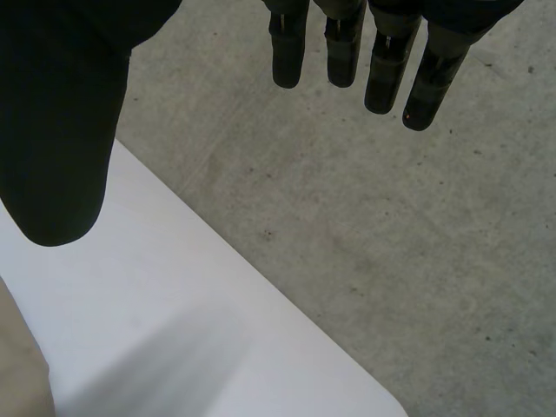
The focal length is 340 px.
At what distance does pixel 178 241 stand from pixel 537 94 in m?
0.654

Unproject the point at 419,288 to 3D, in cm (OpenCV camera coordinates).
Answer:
(27.3, 15.8, 64.6)

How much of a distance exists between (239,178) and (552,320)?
2.060 feet

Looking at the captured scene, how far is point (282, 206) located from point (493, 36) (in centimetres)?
46.9

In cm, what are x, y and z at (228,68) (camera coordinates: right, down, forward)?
(-9.4, -28.1, 69.7)

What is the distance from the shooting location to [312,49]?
0.650 m

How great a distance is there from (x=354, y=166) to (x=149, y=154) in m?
0.448

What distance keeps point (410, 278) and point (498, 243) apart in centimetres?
16.2

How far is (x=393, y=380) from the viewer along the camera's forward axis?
26.63 inches

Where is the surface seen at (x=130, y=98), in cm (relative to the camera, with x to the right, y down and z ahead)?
(-32.4, -24.1, 76.5)

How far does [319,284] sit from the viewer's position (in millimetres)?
696

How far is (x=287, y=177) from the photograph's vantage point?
0.689 meters

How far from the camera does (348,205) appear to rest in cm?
66.4

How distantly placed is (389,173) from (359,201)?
0.076 metres

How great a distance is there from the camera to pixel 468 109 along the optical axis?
0.591m

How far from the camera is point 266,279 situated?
71.3 centimetres

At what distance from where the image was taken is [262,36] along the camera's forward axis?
26.48 inches

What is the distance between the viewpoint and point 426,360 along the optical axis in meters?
0.657
